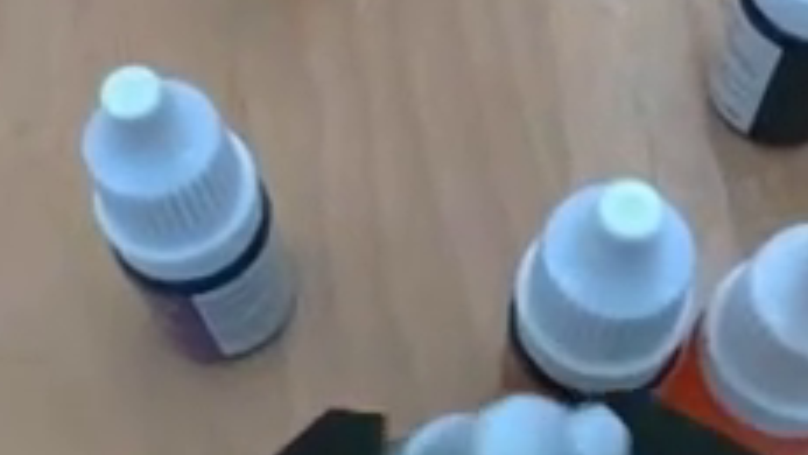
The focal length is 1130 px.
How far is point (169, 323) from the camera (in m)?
0.138
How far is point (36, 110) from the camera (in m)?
0.166
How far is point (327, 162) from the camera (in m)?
0.159
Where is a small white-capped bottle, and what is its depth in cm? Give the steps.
Position in the image: (183, 204)
Opposite edges: (113, 245), (257, 173)
Size in the image = sqrt((257 - 113)**2 + (245 - 173)**2) = 161 px
Real size ~ 1.7 cm
Distance = focal length * real size / size in the image = 1130 * 1.7 / 161 = 11.9 cm
